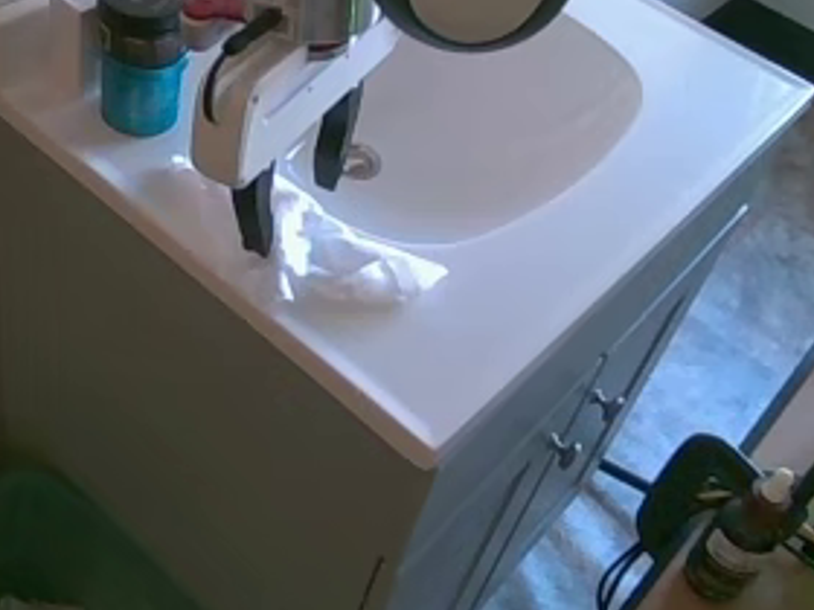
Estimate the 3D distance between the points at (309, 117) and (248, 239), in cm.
10.5
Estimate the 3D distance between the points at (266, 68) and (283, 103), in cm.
3.9
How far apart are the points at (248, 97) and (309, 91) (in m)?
0.074
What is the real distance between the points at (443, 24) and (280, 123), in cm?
17.2
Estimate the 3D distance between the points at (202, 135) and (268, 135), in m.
0.043
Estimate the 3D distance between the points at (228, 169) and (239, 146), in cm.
1.7
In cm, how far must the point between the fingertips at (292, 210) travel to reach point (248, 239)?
4.9
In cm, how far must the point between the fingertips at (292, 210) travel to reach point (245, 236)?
5.0
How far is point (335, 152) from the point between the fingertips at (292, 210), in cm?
5.2
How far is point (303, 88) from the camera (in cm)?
71.0
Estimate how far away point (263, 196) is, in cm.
74.1
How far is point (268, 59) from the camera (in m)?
0.668
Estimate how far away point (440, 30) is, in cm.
55.8
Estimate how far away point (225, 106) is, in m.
0.659
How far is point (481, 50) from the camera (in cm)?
57.0
